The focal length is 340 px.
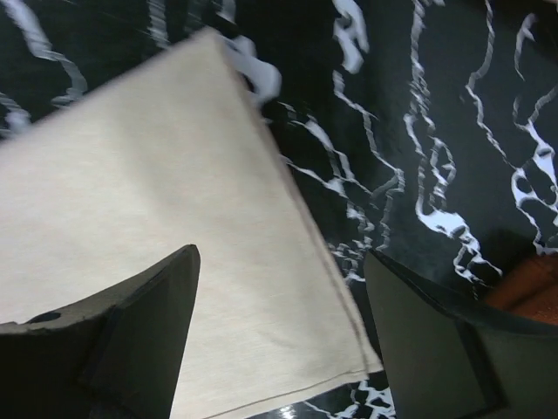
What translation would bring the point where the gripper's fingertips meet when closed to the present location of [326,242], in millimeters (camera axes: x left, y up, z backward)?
(-28, 2, -58)

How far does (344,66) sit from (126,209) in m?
0.143

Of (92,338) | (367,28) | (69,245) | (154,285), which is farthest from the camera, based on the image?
(69,245)

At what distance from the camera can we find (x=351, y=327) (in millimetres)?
235

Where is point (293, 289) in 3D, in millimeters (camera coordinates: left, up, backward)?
(-7, -49, -221)

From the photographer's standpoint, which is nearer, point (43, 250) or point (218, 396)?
point (43, 250)

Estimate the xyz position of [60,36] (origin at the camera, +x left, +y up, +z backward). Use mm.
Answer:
(105, 84, -160)

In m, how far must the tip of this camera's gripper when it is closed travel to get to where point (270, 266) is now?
0.067

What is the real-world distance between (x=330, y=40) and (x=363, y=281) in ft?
0.465

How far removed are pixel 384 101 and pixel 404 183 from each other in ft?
0.157

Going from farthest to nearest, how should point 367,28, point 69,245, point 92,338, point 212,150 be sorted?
point 69,245 > point 212,150 > point 367,28 > point 92,338

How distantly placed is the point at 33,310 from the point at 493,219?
0.300 meters

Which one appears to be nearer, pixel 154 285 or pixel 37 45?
pixel 154 285

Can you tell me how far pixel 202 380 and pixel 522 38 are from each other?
0.288 metres

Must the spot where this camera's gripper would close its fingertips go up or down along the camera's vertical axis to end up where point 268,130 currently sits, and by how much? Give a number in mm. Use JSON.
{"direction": "up", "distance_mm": 63}

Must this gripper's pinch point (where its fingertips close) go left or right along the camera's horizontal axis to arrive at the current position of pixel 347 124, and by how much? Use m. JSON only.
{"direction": "right", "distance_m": 0.036}

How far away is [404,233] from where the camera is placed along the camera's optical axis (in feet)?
0.675

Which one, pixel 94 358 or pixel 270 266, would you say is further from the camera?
pixel 270 266

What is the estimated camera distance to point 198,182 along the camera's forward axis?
19.1 centimetres

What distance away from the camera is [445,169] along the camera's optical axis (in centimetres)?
19.0

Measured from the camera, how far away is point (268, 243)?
0.680 feet

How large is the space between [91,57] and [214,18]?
6.3 cm

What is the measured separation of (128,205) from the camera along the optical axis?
0.196 m

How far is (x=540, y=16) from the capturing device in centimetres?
16.0

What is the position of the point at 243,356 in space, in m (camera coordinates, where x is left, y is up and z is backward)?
(0.028, -0.103, -0.244)

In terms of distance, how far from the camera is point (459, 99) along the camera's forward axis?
0.573ft

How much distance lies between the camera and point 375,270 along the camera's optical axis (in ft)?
0.436
